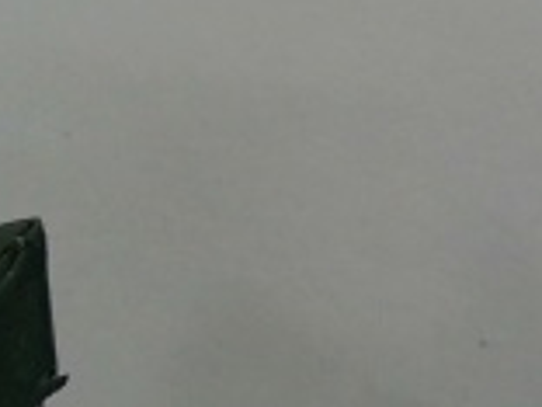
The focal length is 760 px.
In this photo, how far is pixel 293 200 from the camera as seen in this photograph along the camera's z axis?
6.09 inches

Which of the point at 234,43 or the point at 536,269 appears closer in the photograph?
the point at 536,269

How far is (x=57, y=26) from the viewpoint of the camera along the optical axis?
0.17 meters

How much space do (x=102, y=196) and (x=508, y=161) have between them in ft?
0.29

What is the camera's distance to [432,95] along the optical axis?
0.17 meters

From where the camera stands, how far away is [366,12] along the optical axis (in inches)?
7.33

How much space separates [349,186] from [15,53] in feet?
0.26

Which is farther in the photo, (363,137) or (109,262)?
(363,137)

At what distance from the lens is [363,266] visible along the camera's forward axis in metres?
0.15

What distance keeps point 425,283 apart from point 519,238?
0.078 ft

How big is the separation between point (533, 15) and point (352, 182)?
74mm

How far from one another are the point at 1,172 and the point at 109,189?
0.072 feet

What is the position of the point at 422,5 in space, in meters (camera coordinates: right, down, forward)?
(0.038, -0.050, 0.190)

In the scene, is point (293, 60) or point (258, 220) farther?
point (293, 60)

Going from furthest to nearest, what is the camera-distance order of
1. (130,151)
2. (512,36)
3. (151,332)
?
(512,36) > (130,151) > (151,332)

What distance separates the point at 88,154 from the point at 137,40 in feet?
0.11

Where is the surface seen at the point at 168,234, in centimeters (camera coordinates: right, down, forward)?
(-2.0, 0.6, 14.8)

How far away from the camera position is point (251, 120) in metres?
0.17

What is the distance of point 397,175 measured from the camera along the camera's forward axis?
0.16 m

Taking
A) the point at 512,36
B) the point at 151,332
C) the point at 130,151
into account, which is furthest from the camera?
the point at 512,36

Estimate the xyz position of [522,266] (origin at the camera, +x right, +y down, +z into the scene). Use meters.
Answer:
(0.051, 0.013, 0.150)

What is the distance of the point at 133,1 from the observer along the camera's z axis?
182mm

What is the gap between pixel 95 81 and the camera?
0.17m
